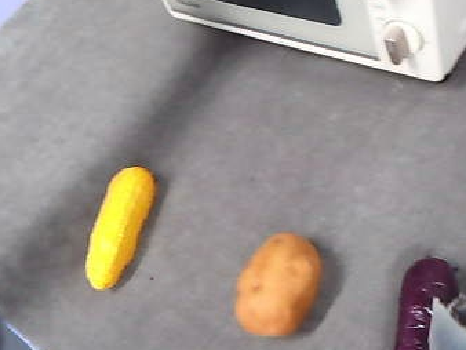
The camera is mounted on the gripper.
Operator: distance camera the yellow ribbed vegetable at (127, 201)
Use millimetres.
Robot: around 621 millimetres
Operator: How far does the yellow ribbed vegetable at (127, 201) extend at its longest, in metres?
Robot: around 0.13 metres
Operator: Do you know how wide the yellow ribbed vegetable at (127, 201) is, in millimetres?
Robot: around 43 millimetres
